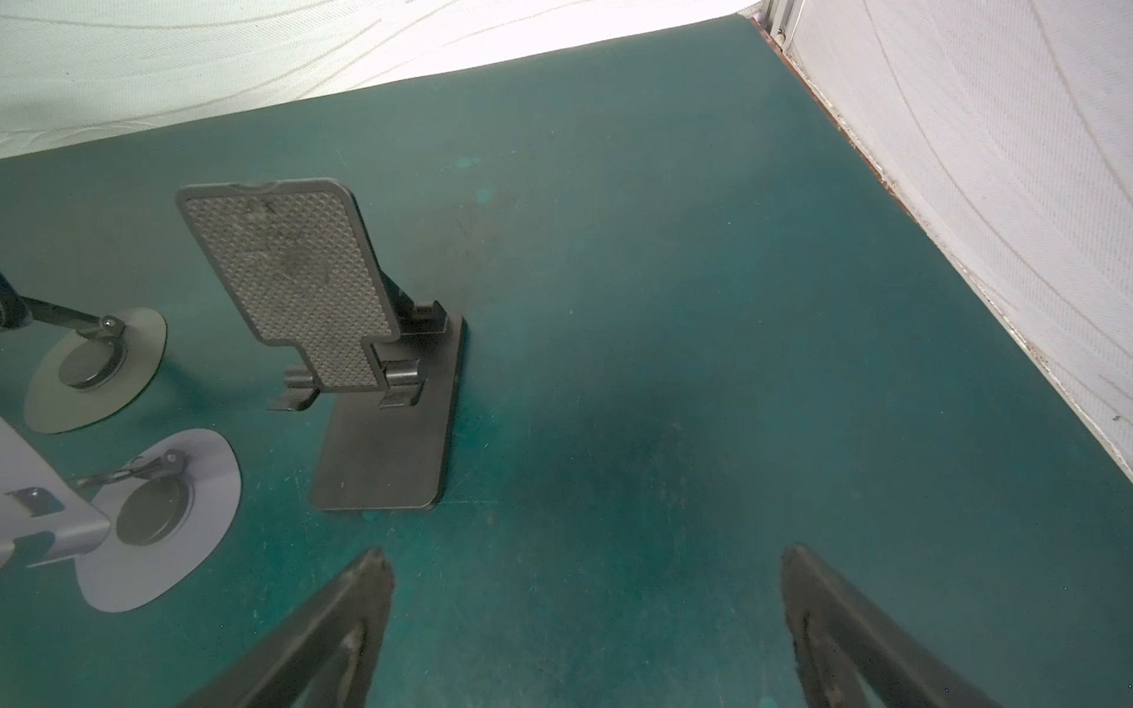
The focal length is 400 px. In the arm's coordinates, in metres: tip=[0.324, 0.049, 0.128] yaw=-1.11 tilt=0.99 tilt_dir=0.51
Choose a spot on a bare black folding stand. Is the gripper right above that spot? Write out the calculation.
Bare black folding stand: pixel (281, 234)
Going straight down, the gripper lands at: (596, 580)
Offset right in the image ≈ -0.118 m
Offset up in the image ≈ 0.111 m
Image right, in the arm's axes = (cos(yaw), sin(yaw)) = (cos(-1.11), sin(-1.11)) = (0.445, -0.896)
Image up, in the arm's axes = (-sin(yaw), cos(yaw)) = (0.896, 0.445)
Move = offset right * image right + offset up * image up = -0.118 * (0.445, -0.896) + 0.111 * (0.896, 0.445) = (0.047, 0.155) m
Goal = tip + move = (0.324, 0.049) + (0.047, 0.155) = (0.371, 0.204) m
Length of the move = sqrt(0.047^2 + 0.155^2) = 0.162 m
Lined up (within 0.02 m)? 0.162 >= 0.02, so no
